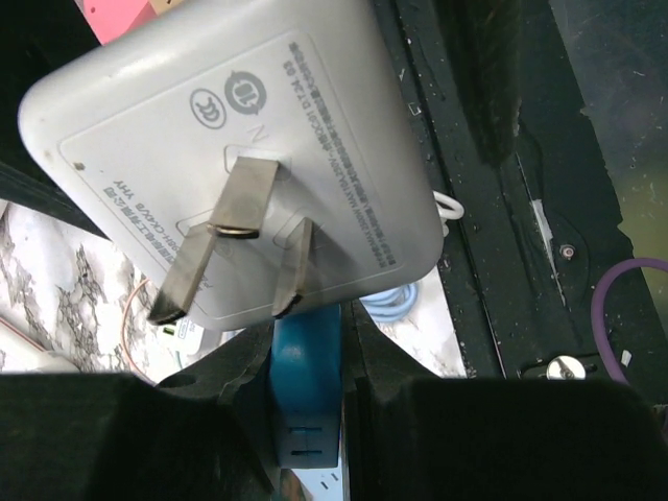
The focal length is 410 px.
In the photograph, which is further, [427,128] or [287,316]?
[427,128]

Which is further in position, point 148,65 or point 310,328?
point 310,328

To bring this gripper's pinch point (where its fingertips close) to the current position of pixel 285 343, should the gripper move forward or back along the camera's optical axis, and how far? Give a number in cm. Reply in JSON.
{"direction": "back", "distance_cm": 5.7}

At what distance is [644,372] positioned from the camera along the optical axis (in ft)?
1.058

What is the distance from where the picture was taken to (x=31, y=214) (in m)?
0.484

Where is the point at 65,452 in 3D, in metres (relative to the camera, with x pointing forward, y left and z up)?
(0.031, 0.021, -0.015)

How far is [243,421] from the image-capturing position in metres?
0.072

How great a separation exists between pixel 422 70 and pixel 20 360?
1.808 feet

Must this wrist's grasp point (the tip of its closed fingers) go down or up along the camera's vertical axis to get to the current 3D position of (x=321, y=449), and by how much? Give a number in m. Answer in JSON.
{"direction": "down", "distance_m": 0.029}

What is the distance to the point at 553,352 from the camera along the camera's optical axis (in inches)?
13.44

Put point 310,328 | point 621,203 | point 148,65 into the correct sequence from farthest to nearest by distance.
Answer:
point 621,203
point 310,328
point 148,65

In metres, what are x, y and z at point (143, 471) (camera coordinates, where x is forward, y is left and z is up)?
(0.041, 0.020, -0.022)

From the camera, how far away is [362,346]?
96 mm

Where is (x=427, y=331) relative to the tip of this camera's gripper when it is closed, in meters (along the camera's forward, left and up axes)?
(0.217, -0.088, -0.049)

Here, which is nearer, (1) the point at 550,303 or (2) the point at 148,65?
(2) the point at 148,65

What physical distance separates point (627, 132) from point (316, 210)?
0.372m

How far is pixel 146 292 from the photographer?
44.1 centimetres

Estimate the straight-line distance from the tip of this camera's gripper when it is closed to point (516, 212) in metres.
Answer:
0.266

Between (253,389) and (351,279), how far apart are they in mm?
29

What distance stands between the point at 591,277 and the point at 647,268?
4.2cm

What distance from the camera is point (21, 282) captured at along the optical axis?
19.05 inches

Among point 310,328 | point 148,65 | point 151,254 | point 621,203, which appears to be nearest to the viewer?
point 148,65

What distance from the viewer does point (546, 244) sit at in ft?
1.128

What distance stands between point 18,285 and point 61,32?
516mm

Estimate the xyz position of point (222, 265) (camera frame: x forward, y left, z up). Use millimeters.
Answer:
(74, 21, -2)

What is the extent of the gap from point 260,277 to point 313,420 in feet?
0.126

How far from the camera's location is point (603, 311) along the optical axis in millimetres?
332
